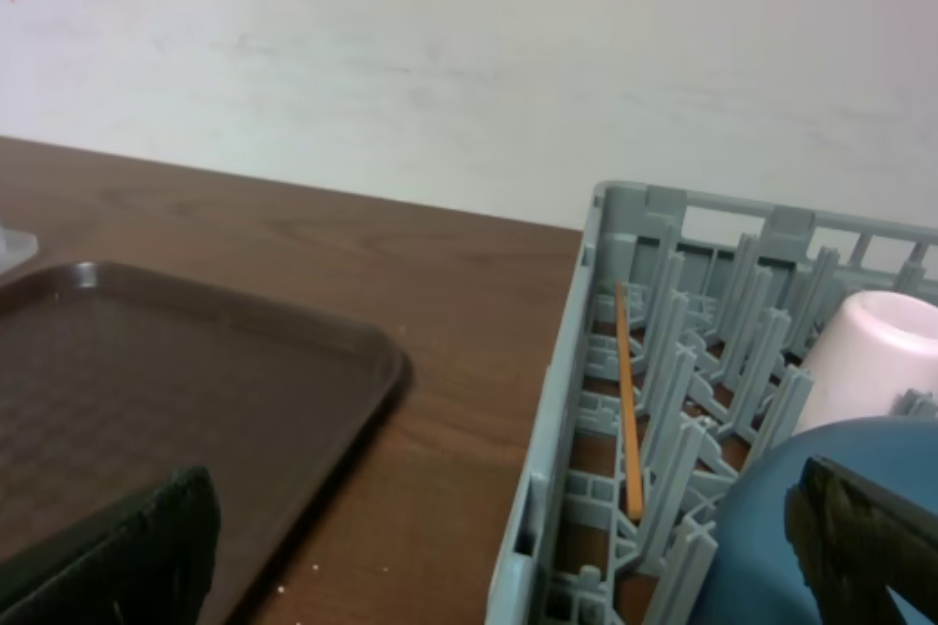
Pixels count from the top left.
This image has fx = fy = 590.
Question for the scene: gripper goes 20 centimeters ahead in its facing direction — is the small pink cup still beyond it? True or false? False.
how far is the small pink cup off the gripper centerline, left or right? Right 18.6 centimeters.
